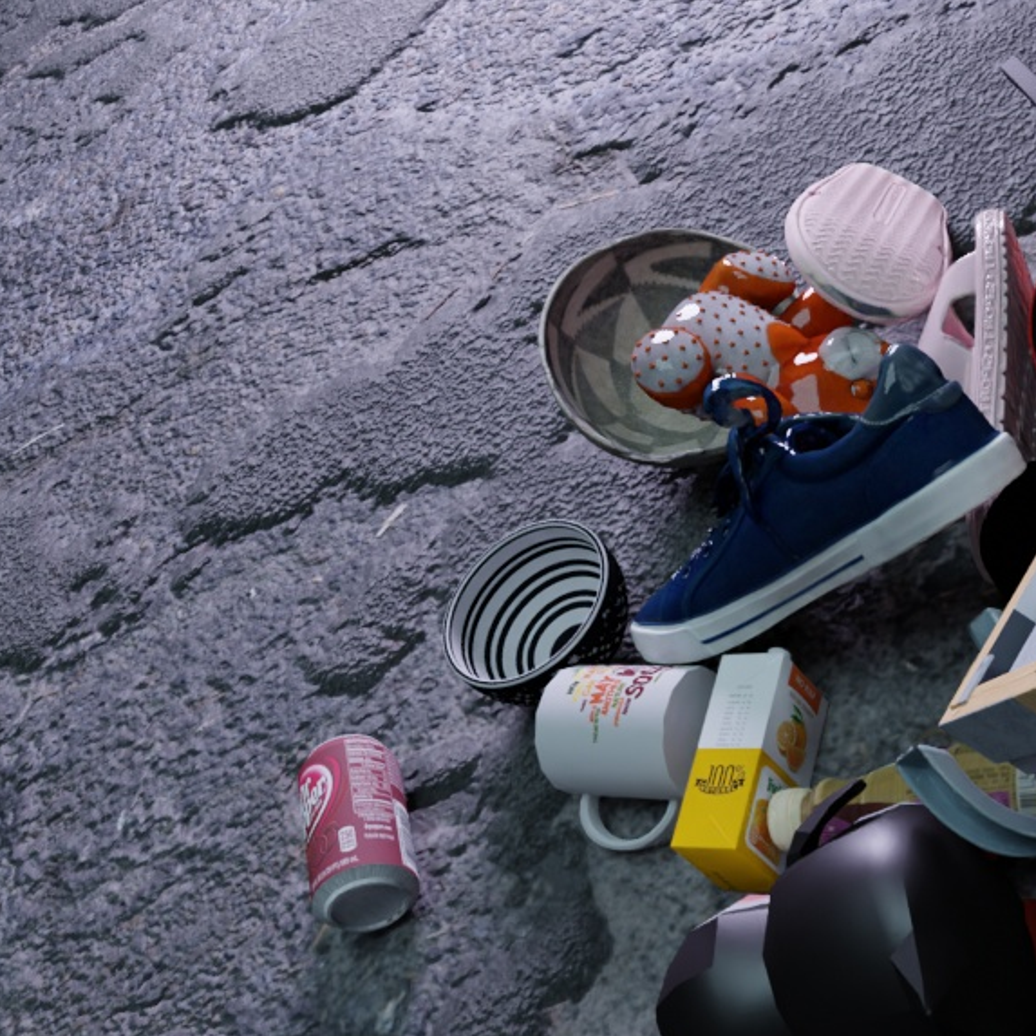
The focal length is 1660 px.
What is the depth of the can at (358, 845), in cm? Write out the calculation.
Edges: (339, 736), (372, 932)
True size across the view ≈ 12.2 cm
Size in the image = √((372 - 339)² + (932 - 736)²) = 199 px
Depth = focal length · true size / size in the image = 1660 · 12.2 / 199 = 101.8 cm
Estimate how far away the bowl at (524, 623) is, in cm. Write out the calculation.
Edges: (443, 613), (628, 613)
True size across the view ≈ 11.6 cm
Size in the image = 628 - 443 = 185 px
Depth = focal length · true size / size in the image = 1660 · 11.6 / 185 = 104.1 cm
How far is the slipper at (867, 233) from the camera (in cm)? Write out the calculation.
Edges: (784, 241), (949, 241)
True size across the view ≈ 10.5 cm
Size in the image = 949 - 784 = 165 px
Depth = focal length · true size / size in the image = 1660 · 10.5 / 165 = 105.6 cm
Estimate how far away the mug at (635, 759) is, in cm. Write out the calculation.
Edges: (624, 665), (624, 853)
True size across the view ≈ 10.8 cm
Size in the image = 853 - 665 = 188 px
Depth = focal length · true size / size in the image = 1660 · 10.8 / 188 = 95.4 cm
